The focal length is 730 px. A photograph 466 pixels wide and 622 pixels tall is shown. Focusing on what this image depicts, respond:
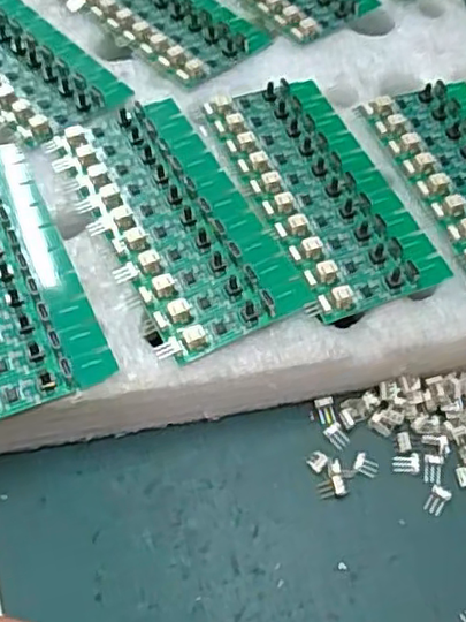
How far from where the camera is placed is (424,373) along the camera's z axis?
311 mm

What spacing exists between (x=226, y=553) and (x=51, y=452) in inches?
3.31

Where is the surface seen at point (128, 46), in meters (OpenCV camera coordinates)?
(-0.055, -0.139, 0.397)

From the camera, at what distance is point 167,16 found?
0.411m

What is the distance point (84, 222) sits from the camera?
1.067 feet

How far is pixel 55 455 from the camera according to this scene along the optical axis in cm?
30.1

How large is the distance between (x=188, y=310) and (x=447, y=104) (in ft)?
0.583

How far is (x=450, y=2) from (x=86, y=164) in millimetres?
235

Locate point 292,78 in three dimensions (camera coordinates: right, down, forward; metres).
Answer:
(0.031, -0.119, 0.383)

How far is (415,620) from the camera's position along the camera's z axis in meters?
0.262

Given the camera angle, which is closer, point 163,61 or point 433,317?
point 433,317

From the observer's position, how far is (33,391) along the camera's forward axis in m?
0.274

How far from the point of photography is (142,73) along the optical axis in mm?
387

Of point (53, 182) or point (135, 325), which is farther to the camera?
point (53, 182)

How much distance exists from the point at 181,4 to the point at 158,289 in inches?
7.97

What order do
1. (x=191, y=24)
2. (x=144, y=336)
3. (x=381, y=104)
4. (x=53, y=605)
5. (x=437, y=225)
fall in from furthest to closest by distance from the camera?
(x=191, y=24) → (x=381, y=104) → (x=437, y=225) → (x=144, y=336) → (x=53, y=605)

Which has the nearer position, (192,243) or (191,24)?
(192,243)

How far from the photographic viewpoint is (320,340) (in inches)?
11.54

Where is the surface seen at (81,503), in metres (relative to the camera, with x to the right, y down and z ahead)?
(-0.060, 0.077, 0.289)

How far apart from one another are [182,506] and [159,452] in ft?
0.085

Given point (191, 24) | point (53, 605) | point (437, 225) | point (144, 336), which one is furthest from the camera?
point (191, 24)

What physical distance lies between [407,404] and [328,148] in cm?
12.8

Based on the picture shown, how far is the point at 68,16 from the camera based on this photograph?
0.416 meters
